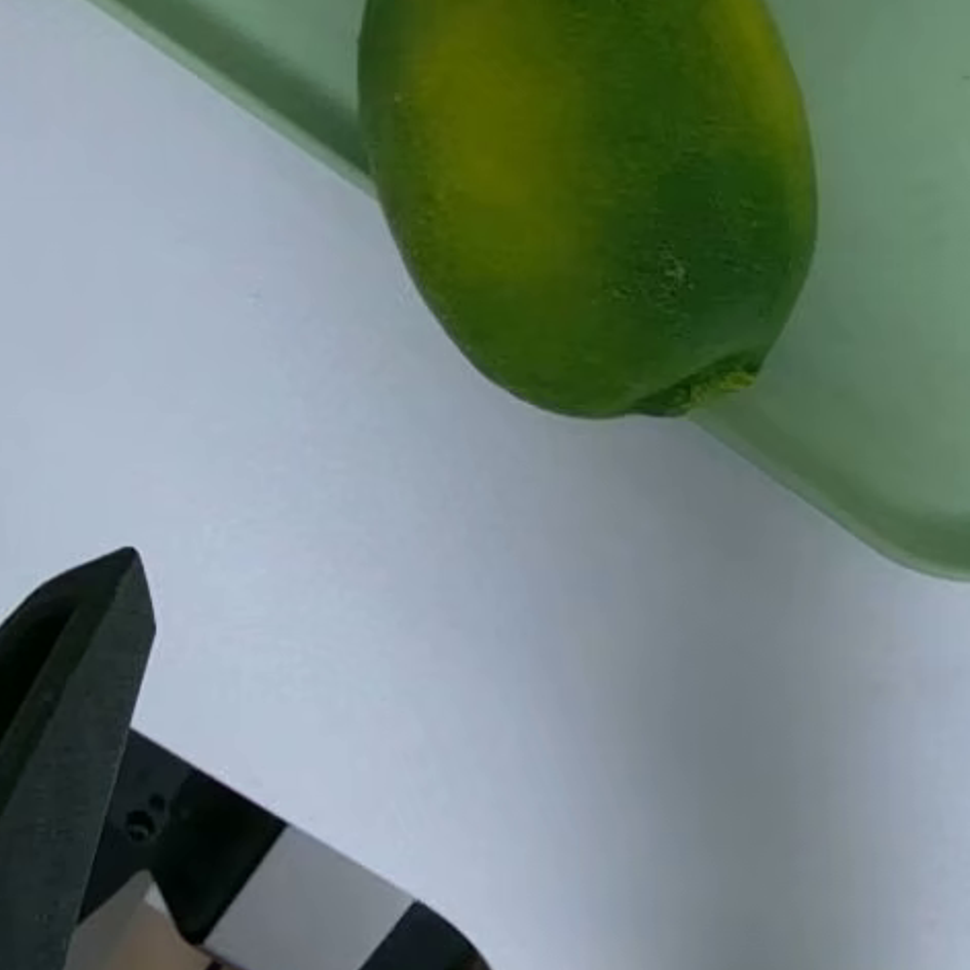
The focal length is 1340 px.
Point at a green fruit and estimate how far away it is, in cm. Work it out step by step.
Position in the image: (584, 124)
Endpoints: (370, 164), (812, 164)
Size in pixels = 812 - 370 = 442 px
Real size ~ 6.4 cm
Distance = focal length * real size / size in pixels = 1340 * 6.4 / 442 = 19.4 cm
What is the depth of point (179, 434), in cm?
27.5
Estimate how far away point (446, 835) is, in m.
0.32
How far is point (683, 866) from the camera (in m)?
0.31
